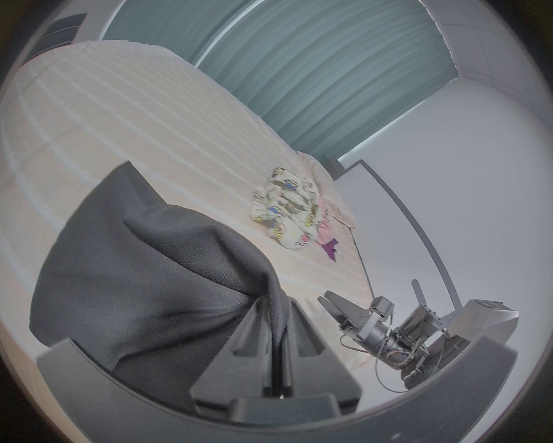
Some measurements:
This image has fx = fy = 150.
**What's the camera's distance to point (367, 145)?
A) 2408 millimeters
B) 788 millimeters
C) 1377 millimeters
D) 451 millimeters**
C) 1377 millimeters

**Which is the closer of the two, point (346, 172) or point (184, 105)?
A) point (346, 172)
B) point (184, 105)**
B) point (184, 105)

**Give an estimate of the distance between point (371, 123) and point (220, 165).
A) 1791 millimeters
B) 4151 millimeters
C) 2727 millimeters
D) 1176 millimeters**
A) 1791 millimeters

